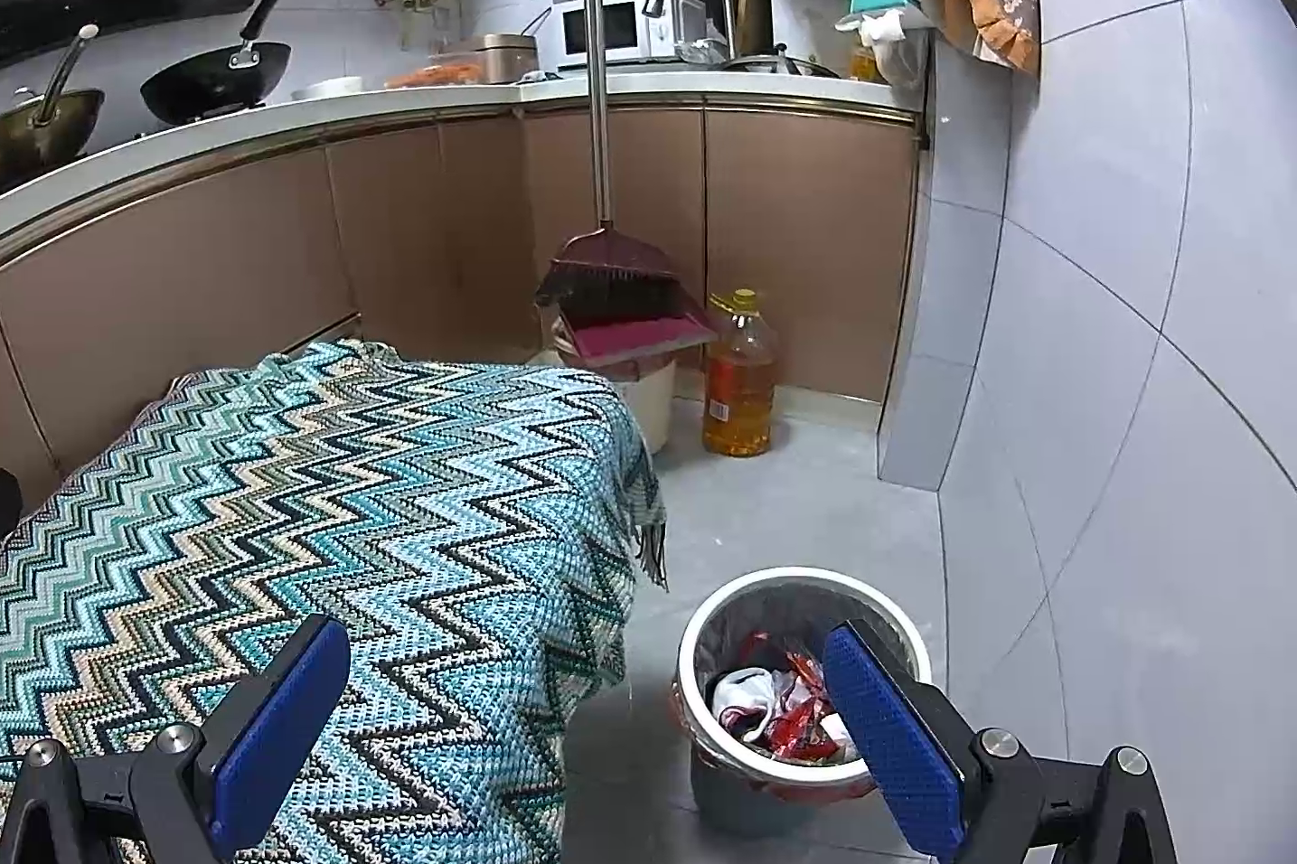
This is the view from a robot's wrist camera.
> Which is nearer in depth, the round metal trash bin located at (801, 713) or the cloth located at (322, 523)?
The cloth
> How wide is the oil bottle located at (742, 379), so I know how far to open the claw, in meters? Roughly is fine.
0.16 m
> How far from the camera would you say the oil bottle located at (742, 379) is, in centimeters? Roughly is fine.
110 cm
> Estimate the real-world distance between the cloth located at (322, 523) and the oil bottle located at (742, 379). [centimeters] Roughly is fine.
92 cm
